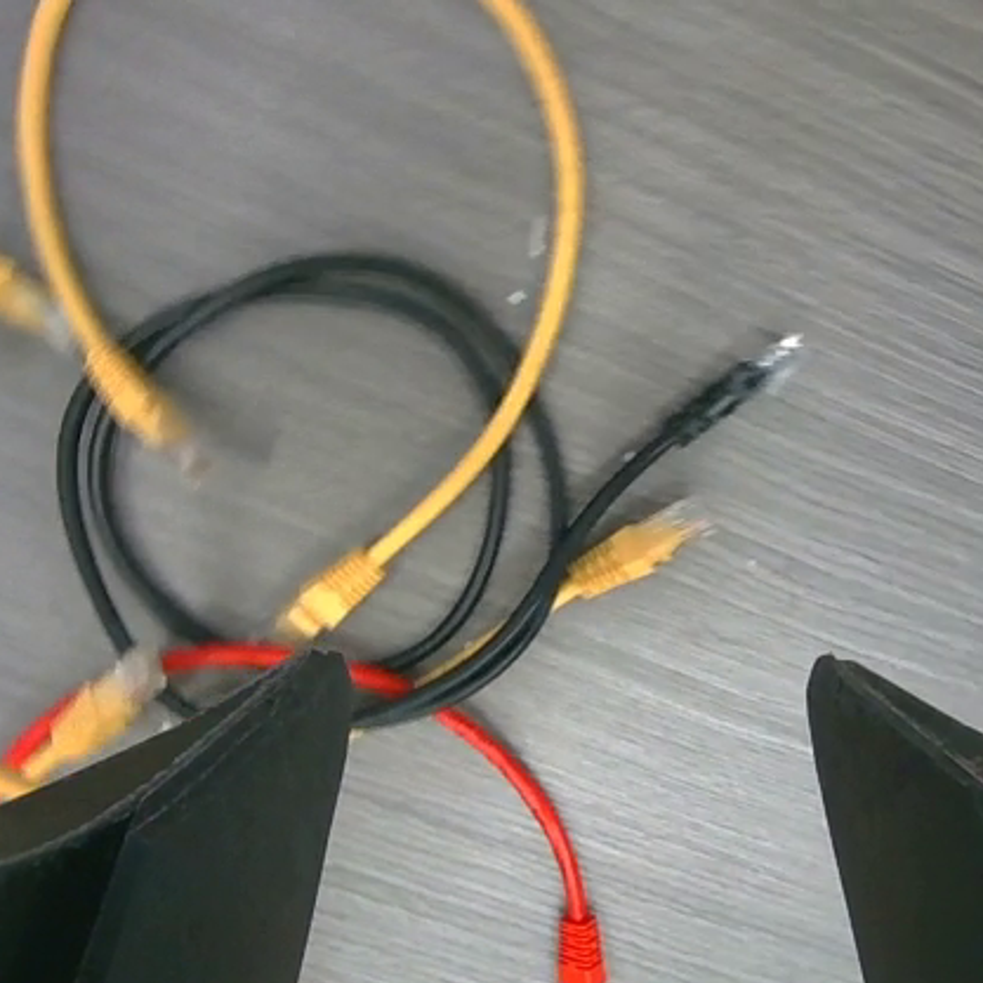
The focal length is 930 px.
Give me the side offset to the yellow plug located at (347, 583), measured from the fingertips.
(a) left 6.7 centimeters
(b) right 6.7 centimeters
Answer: a
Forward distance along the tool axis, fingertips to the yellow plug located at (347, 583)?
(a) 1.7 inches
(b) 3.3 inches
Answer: b
